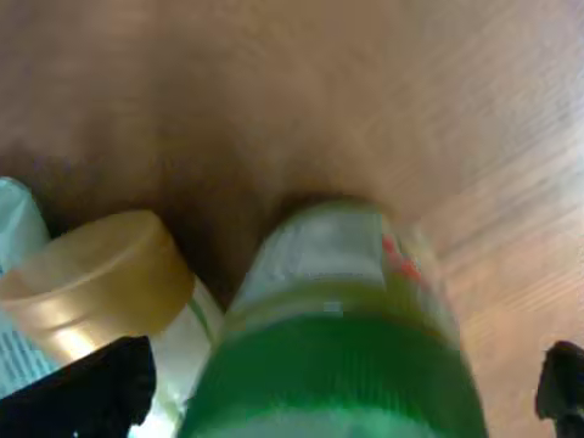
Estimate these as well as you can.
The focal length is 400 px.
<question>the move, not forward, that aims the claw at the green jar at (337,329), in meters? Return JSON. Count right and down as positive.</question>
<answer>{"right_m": 0.000, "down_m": -0.016}</answer>
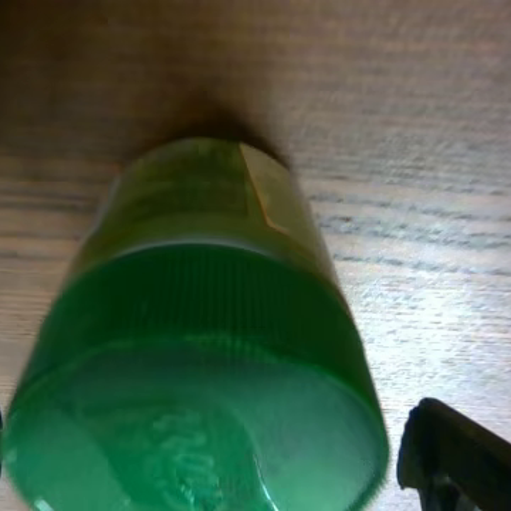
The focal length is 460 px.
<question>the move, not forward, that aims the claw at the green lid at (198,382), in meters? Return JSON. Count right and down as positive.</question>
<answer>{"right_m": 0.001, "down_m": -0.027}</answer>
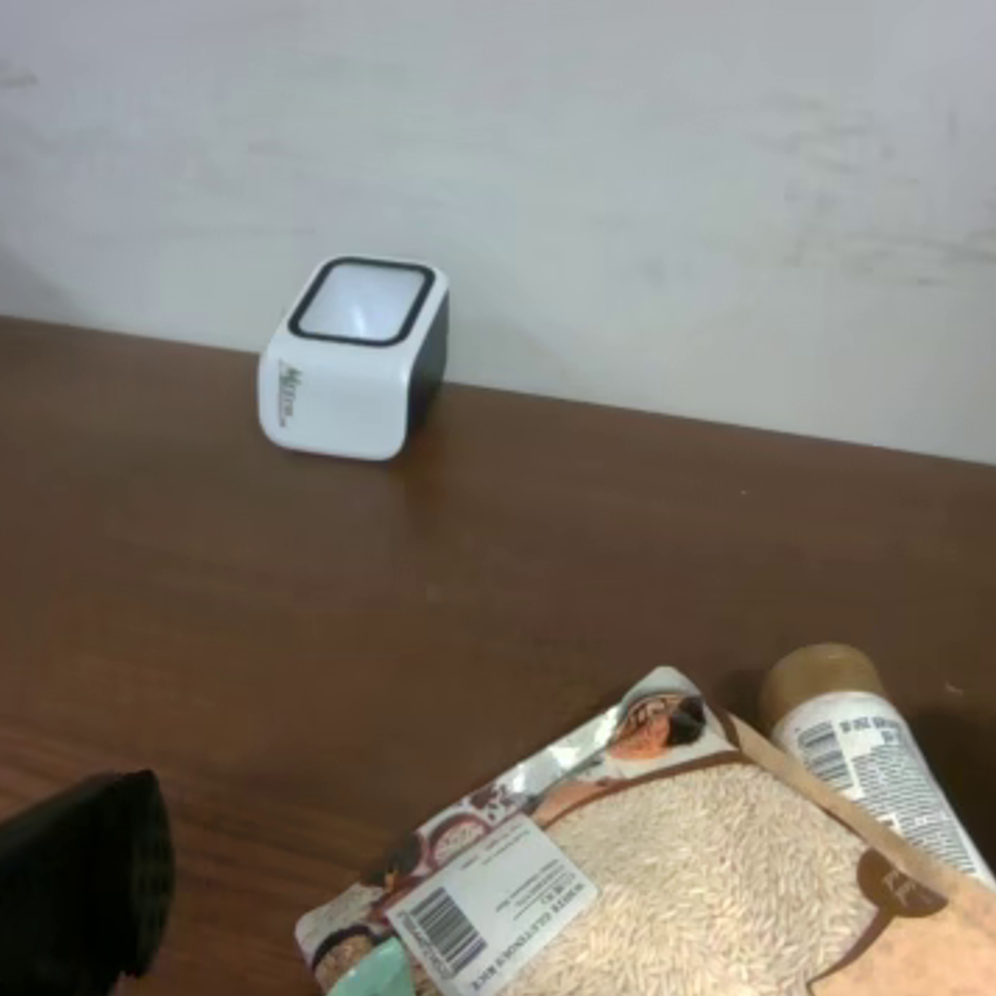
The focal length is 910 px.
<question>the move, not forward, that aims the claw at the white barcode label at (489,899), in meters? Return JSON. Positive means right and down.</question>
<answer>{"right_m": -0.032, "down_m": 0.141}</answer>
